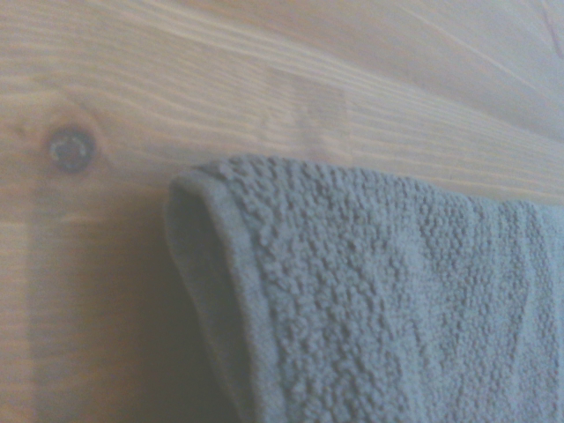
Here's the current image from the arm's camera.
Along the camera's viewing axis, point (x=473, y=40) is 29.8 cm out.
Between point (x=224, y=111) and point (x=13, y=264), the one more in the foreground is point (x=13, y=264).
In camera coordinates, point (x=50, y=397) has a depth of 10.1 cm.
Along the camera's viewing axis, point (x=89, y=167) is 11.3 cm out.
